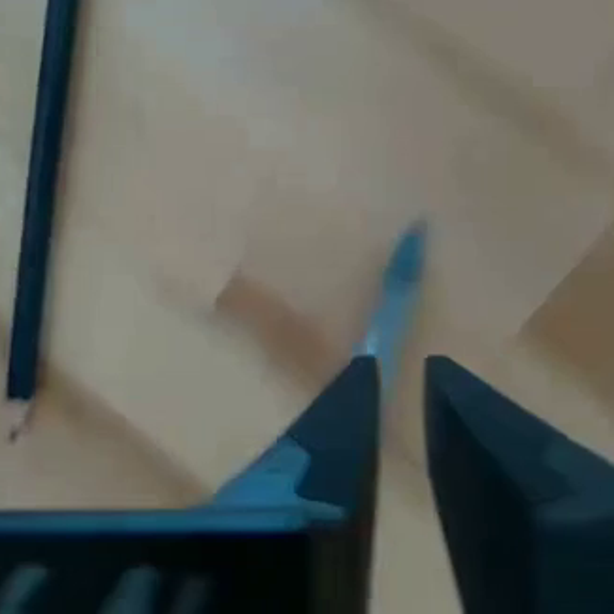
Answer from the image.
(1) On screen, must the grey-blue stick seen at 394,279 move down or up to reach the dark pencil seen at 46,162?
Solution: Up
(2) Quick check: if the gripper pushes 9 centimetres straight ahead, do the fingertips stop short of the dark pencil seen at 46,162?
Solution: Nope
(3) Which horizontal direction does the dark pencil seen at 46,162 take toward the grey-blue stick seen at 394,279 in this image, right or left?
Solution: Right
(4) Will moving the gripper forward by 2.4 centimetres overshoot the grey-blue stick seen at 394,279 at the fingertips?
Solution: Nope
